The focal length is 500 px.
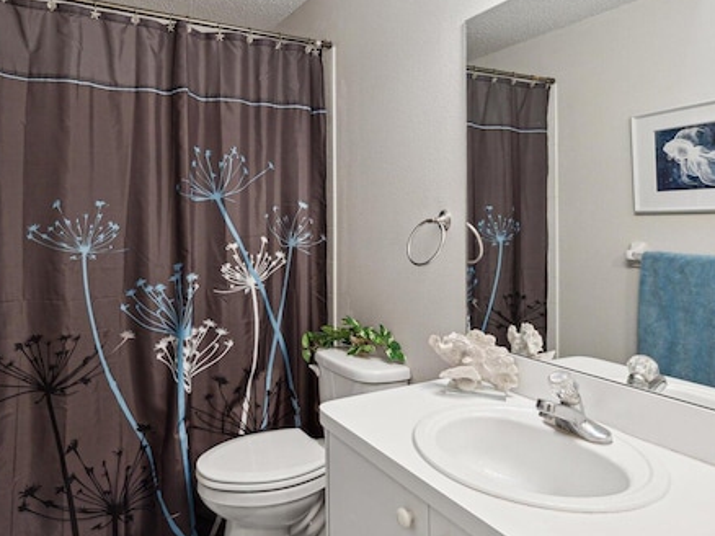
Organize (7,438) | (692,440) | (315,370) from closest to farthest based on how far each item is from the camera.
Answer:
(692,440) → (7,438) → (315,370)

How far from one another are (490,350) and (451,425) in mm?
304

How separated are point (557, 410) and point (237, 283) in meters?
1.24

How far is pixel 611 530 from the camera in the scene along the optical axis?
852mm

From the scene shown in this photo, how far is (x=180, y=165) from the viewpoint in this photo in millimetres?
1846

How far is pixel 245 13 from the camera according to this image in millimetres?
2399

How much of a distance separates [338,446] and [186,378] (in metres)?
0.85

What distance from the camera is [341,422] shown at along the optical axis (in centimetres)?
125

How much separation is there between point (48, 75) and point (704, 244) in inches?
77.1

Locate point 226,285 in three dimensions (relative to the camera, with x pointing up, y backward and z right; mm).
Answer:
(-67, -1968, -534)

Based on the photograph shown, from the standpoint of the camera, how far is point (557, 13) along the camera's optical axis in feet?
4.38

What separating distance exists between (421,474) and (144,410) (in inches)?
49.7

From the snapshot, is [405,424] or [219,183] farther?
[219,183]

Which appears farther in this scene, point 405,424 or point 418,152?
point 418,152

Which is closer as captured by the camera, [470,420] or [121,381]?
[470,420]

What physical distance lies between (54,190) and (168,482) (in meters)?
1.16

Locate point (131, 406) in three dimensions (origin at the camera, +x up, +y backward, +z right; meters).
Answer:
(-0.51, -1.81, -0.85)

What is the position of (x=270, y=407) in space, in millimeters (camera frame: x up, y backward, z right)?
(-577, -2092, -372)

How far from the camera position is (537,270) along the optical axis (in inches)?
58.3

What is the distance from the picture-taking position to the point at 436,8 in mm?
1639

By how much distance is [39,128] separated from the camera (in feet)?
5.26

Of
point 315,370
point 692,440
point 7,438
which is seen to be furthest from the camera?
point 315,370

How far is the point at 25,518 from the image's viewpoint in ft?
5.39
